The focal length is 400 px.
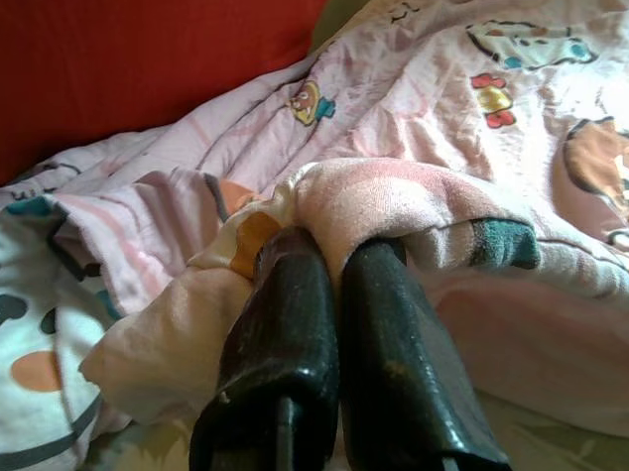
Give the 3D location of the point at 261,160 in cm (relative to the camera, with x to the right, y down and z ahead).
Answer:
(-5.7, -8.0, 41.9)

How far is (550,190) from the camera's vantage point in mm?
437

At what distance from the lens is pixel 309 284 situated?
64mm

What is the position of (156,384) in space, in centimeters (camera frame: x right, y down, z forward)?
(-4.7, 4.5, 11.7)

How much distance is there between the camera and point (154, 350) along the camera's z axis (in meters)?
0.114

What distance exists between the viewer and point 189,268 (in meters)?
0.123

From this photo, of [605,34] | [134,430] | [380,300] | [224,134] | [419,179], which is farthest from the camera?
[605,34]

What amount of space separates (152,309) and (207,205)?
0.621 ft

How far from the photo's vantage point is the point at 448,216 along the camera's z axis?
8.7 centimetres

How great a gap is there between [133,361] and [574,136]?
21.76 inches

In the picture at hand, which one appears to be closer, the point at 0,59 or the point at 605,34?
the point at 0,59

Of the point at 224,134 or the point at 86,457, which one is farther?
the point at 224,134

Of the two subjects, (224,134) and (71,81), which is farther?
(224,134)

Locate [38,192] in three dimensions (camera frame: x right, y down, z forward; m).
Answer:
(-0.231, -0.036, 0.326)

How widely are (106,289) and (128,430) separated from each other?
0.336 ft

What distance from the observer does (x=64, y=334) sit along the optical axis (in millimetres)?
253

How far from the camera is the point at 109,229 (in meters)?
0.269

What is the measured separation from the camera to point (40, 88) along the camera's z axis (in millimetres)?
304

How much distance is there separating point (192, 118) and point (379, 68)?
0.980ft

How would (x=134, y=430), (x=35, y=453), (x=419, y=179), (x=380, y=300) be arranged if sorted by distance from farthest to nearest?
(x=134, y=430)
(x=35, y=453)
(x=419, y=179)
(x=380, y=300)

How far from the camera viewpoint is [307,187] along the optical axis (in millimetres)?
90

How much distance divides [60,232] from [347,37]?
1.687 feet

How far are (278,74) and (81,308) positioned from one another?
0.402 meters
